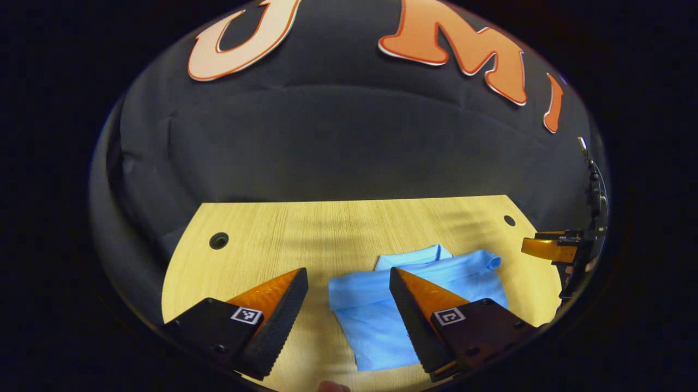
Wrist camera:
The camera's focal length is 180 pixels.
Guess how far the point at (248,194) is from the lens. 41.9 centimetres or so.
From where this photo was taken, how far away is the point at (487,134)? I'd estimate 27.9 centimetres.
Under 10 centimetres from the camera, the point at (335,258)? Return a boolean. false
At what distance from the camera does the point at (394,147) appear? Roughly 32.5 centimetres from the viewpoint.
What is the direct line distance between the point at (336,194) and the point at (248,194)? Somewhere around 24.3 centimetres.
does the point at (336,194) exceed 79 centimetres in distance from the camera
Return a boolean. false
